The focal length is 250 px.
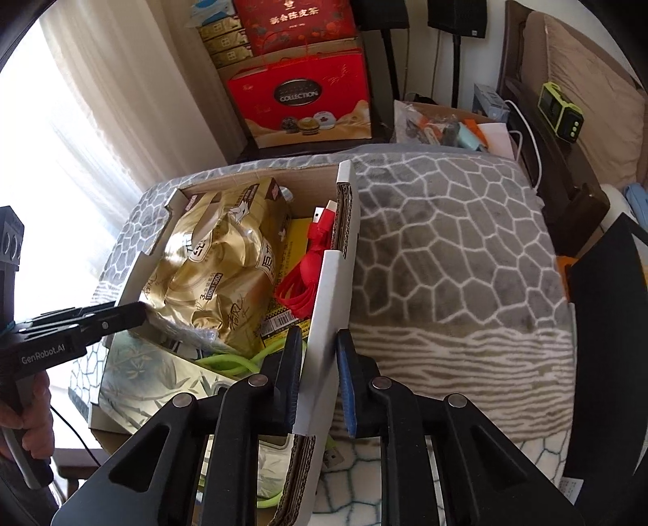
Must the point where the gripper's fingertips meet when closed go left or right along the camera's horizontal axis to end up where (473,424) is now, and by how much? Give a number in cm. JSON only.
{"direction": "right", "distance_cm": 4.4}

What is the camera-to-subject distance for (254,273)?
0.158 meters

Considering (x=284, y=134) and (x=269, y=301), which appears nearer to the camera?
(x=269, y=301)

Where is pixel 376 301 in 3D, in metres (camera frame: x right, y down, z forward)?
(0.045, 0.025, 0.186)

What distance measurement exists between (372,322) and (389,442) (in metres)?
0.130

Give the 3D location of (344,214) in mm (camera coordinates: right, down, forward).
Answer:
(17, -35, 156)

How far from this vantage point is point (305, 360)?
0.104 metres

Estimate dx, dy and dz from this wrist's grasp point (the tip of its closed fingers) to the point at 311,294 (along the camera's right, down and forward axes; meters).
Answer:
(-0.005, -0.020, 0.030)

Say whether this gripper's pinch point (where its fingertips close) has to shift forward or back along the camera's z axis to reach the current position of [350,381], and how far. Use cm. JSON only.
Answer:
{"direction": "back", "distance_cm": 5.1}

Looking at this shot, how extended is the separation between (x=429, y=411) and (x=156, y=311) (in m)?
0.170

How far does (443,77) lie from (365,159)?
807 millimetres

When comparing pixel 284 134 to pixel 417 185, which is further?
pixel 284 134

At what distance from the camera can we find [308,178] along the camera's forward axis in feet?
0.603

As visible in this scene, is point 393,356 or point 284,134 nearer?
point 393,356

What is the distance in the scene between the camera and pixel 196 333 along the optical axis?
0.138 meters

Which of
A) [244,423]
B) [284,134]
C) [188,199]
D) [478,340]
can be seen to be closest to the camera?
[244,423]

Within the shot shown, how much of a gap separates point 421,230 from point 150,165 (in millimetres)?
501

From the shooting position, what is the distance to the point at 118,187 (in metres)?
0.371

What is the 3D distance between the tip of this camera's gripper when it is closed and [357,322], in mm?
59

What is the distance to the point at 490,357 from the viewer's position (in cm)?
14.3

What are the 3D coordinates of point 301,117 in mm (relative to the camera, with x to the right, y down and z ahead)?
(-41, -387, 550)

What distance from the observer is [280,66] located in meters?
0.421

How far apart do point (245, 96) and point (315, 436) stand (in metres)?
0.670

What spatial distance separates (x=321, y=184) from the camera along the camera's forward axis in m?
0.188

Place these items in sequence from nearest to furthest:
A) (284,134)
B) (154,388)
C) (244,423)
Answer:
(244,423) → (154,388) → (284,134)

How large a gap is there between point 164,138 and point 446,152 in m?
0.565

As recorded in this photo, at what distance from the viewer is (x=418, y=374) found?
152 mm
